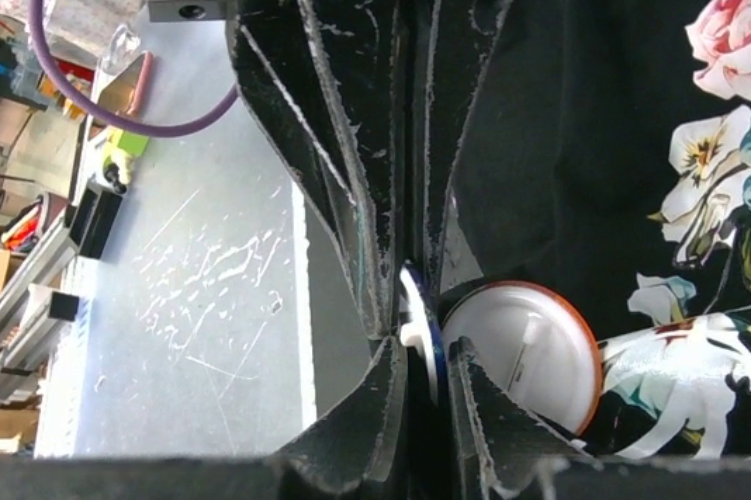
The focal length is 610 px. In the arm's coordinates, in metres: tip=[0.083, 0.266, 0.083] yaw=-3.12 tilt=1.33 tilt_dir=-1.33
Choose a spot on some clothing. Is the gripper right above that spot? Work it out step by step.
Clothing: at (750, 143)
Going straight down, the gripper lands at: (586, 387)
Offset right in the picture: about 0.063 m
Offset up in the picture: about 0.067 m
Picture right, in the arm's axes = (cos(yaw), sin(yaw)) = (cos(-3.12), sin(-3.12)) = (-1.000, -0.022)
Picture up, in the arm's axes = (-sin(yaw), cos(yaw)) = (0.022, -1.000)
Move = offset right * picture right + offset up * picture up = 0.063 * (-1.000, -0.022) + 0.067 * (0.022, -1.000) = (-0.062, -0.068) m
Target = tip + move = (0.083, 0.266) + (-0.062, -0.068) = (0.021, 0.198) m
Distance to move = sqrt((-0.062)^2 + (-0.068)^2) = 0.092 m
Lined up (within 0.02 m)? 0.092 >= 0.02, so no
